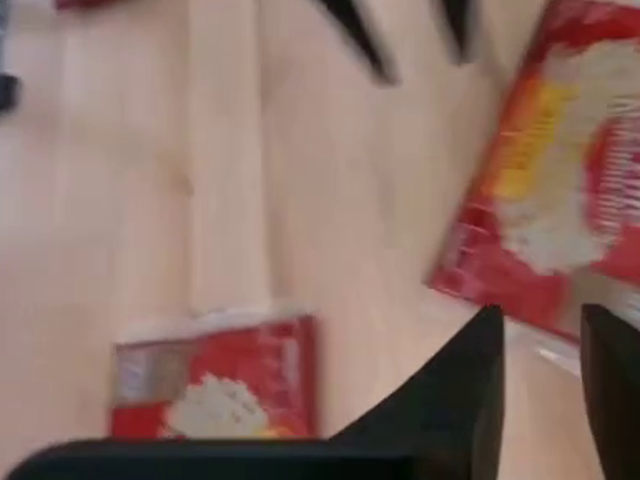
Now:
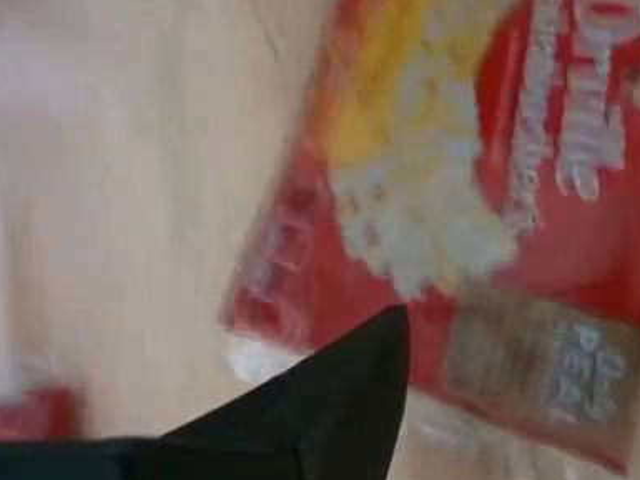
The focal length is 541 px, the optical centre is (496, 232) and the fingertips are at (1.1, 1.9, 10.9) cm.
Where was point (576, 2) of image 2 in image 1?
out of view
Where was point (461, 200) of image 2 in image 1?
[575, 224]
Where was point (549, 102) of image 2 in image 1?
[627, 176]
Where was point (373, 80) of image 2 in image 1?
[525, 155]
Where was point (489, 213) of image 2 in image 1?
[591, 232]
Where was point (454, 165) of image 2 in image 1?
[572, 206]
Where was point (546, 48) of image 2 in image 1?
[625, 148]
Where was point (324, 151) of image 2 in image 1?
[493, 192]
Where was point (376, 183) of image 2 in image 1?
[526, 212]
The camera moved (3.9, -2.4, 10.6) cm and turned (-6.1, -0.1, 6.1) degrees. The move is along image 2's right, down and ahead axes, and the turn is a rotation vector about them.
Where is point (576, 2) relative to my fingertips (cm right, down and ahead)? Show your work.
Same point in image 1: out of view, so can't triangulate
Depth: about 12.8 cm
Right of the camera = (x - centre x) * depth / focal length = (576 - 496) * 12.8 / 541 = 1.9 cm
Down from the camera = (y - centre y) * depth / focal length = (2 - 232) * 12.8 / 541 = -5.4 cm
From the fingertips = (right, down, depth) - fingertips = (1.9, -5.4, 12.8) - (1.1, 1.9, 10.9) = (0.8, -7.3, 1.9) cm
Between the fingers? no
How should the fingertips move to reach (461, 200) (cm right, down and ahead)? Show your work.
Same point in image 1: (575, 224)
Lens distortion: small
With the camera's turn undone = (575, 224) rotated by (6.1, 0.1, -6.1) degrees = (572, 158)
Disparity in x = 572 - 461 = 111 px
Pixels from centre = 572 - 496 = 76 px
Depth = (focal length * move right - pixels from centre * move ahead) / disparity = (541 * 3.9 - 76 * 10.6) / 111 = (2109.9 - 805.6) / 111 = 1304.3 / 111 = 11.8 cm
Right of the camera = (x - centre x) * depth / focal length = (461 - 496) * 11.8 / 541 = -0.8 cm
Down from the camera = (y - centre y) * depth / focal length = (200 - 232) * 11.8 / 541 = -0.7 cm
From the fingertips = (right, down, depth) - fingertips = (-0.8, -0.7, 11.8) - (1.1, 1.9, 10.9) = (-1.9, -2.6, 0.9) cm
Between the fingers? no
